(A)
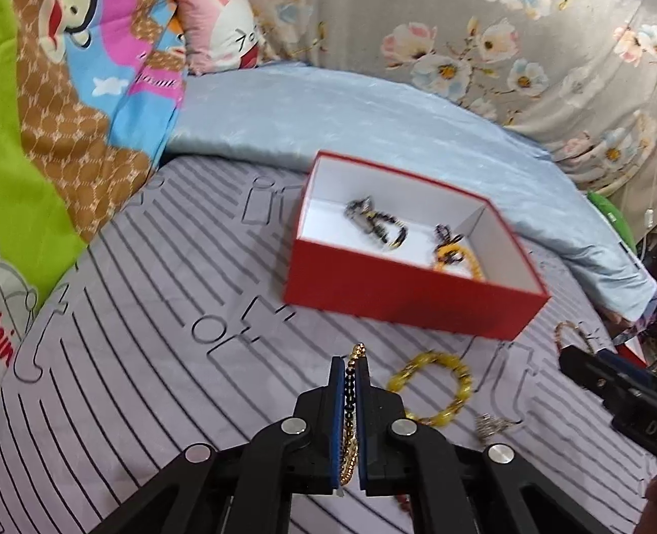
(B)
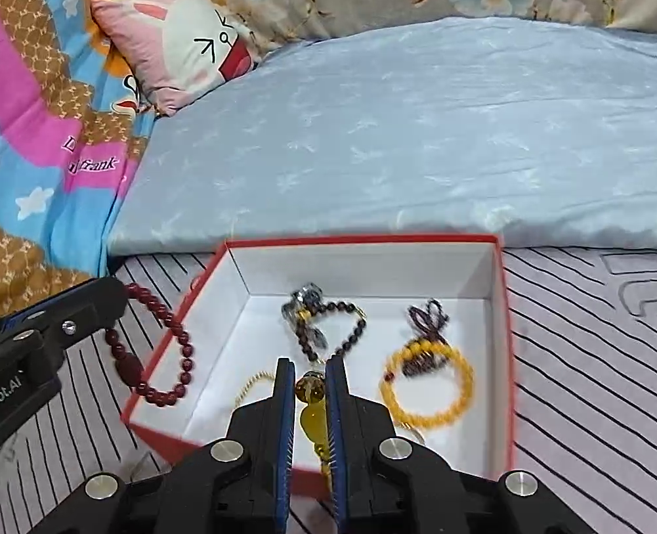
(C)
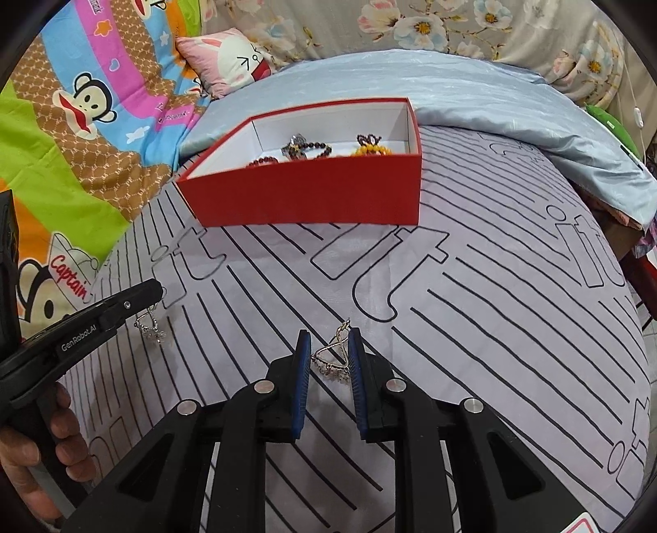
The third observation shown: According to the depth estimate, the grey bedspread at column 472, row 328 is 14.1 cm from the camera.
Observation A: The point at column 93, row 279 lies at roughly 21.3 cm from the camera.
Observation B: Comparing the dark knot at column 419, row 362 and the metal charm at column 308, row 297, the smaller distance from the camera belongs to the dark knot.
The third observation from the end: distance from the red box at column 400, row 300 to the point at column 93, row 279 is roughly 25.9 cm
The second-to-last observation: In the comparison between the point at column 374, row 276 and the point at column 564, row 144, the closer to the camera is the point at column 374, row 276.
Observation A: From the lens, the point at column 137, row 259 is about 24.2 cm away.
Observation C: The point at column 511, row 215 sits 18.8 cm from the camera.
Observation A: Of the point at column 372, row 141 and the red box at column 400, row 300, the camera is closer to the red box at column 400, row 300.
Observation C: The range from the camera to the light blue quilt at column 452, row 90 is 36.8 cm.
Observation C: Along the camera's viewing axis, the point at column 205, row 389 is 15.0 cm out.
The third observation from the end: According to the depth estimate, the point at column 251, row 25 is 76.8 cm from the camera.
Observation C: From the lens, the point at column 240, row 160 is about 30.8 cm away.
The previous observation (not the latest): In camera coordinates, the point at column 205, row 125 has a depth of 68.6 cm.
